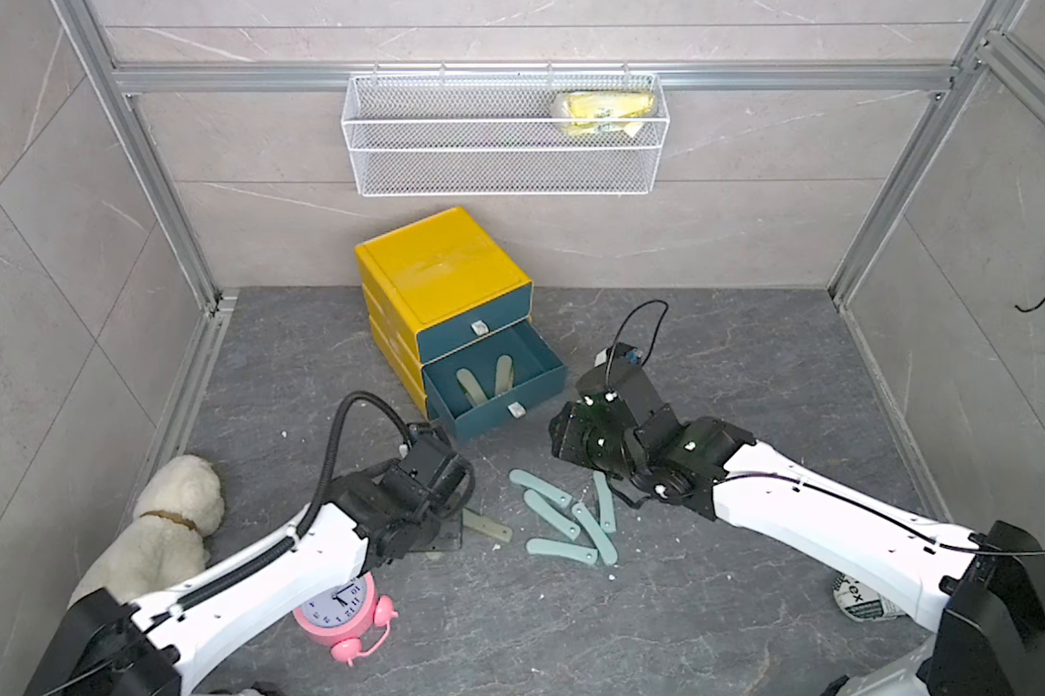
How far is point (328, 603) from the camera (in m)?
0.850
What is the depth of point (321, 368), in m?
1.123
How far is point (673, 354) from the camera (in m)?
1.141
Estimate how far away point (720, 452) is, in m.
0.587
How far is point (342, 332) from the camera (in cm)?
117.7
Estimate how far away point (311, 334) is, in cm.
117.6
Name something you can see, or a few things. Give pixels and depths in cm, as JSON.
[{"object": "mint knife horizontal", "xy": [556, 549], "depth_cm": 91.4}, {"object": "mint knife top", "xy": [539, 487], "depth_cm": 97.6}]
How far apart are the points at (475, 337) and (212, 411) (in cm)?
46.1
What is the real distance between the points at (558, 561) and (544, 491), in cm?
10.4
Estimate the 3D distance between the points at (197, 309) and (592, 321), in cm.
74.7
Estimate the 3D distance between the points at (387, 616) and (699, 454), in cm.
48.6
